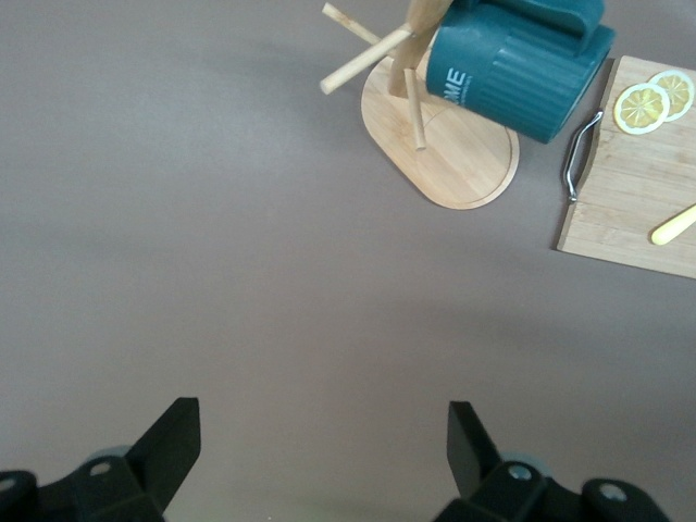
Prompt: Is the cup @ x=511, y=65 less than 10 centimeters from the gripper's fingertips? Answer yes or no.
Response: No

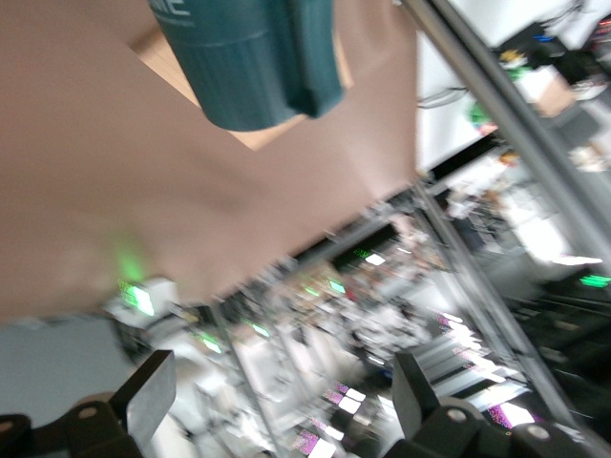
Prompt: Is the cup less than 7 centimeters from the gripper's fingertips? Answer yes or no.
Response: No

